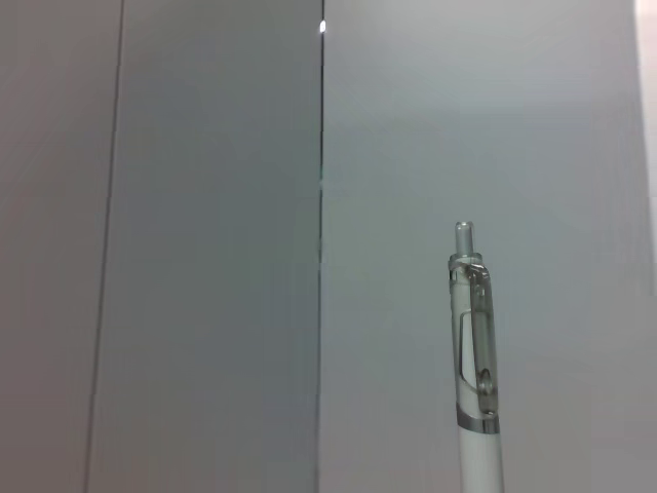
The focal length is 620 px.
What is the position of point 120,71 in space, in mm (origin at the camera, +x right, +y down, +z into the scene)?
(-161, -143, 505)

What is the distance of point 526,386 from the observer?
0.736m

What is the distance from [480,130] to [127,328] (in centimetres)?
52.5

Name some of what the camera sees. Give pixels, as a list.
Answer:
- pen [476, 359]

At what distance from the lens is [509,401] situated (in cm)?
73.9

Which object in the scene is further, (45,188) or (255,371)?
(255,371)

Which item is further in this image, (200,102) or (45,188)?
(200,102)

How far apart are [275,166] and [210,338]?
0.800 ft

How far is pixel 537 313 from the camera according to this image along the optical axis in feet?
2.446

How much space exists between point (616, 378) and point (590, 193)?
0.707ft

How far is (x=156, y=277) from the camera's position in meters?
0.527

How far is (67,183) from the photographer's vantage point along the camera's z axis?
0.444m

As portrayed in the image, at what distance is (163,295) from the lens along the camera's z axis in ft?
1.755

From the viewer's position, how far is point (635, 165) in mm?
739

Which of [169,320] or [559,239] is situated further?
[559,239]

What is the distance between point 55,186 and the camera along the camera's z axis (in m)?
0.435

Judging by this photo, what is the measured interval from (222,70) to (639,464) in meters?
0.614

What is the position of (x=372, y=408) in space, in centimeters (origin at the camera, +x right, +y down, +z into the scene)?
(6.4, 20.2, 79.3)
